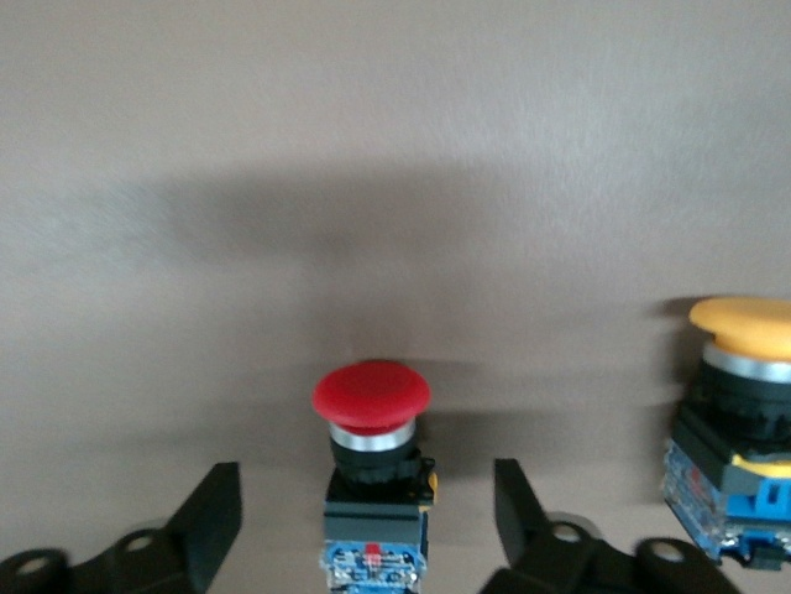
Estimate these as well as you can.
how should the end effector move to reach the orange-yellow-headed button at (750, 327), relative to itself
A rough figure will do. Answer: 11 centimetres right, 5 centimetres up, 3 centimetres back
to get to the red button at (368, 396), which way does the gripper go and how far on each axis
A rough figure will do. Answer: 0 centimetres right, 3 centimetres up, 1 centimetre back
